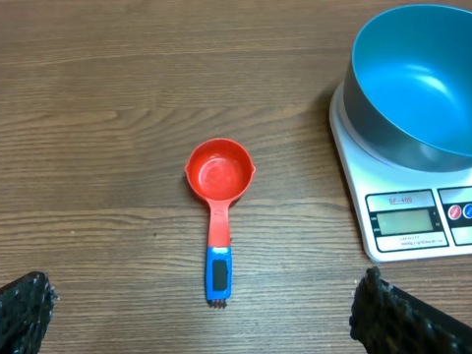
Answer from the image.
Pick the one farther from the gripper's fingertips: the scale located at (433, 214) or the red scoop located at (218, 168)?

the scale

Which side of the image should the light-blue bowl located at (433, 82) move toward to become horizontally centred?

left

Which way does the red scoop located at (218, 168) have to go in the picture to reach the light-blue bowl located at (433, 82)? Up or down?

up

